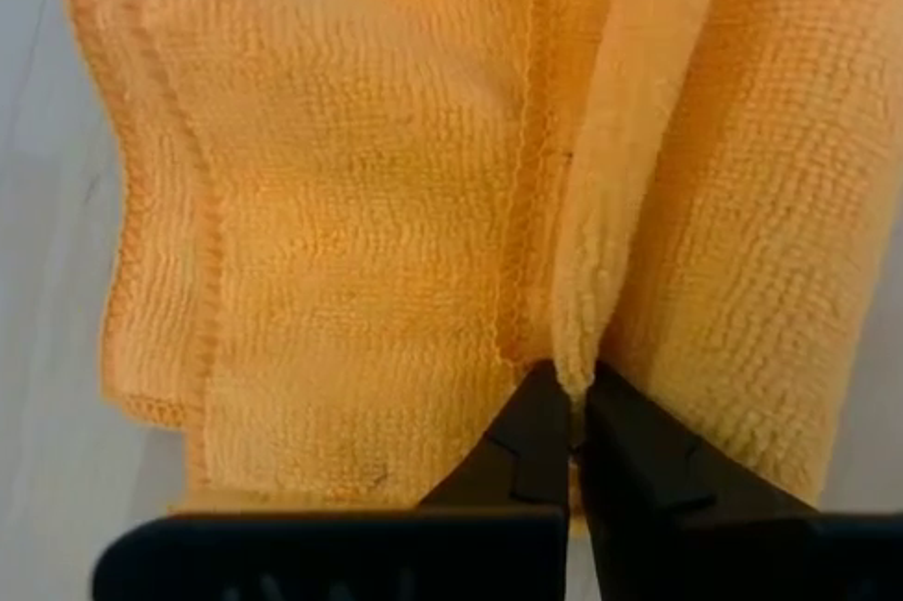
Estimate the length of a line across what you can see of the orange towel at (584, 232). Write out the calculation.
Actual size: about 13.0 cm
Edges: (123, 232), (887, 232)
Apparent size = 887 - 123 = 764 px
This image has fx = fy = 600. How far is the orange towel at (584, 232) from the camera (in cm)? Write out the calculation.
Distance = focal length * actual size / apparent size = 600 * 13.0 / 764 = 10.2 cm
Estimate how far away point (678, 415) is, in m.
0.093
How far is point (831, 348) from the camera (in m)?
0.090
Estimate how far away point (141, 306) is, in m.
0.110
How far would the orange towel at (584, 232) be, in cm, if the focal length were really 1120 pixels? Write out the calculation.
Distance = focal length * actual size / apparent size = 1120 * 13.0 / 764 = 19.1 cm
